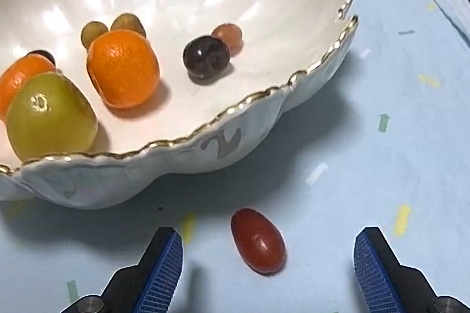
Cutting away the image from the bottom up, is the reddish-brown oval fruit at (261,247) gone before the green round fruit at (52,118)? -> yes
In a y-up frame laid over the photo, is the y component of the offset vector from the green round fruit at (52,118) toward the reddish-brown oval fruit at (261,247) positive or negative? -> negative
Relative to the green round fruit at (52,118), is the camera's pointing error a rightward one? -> yes
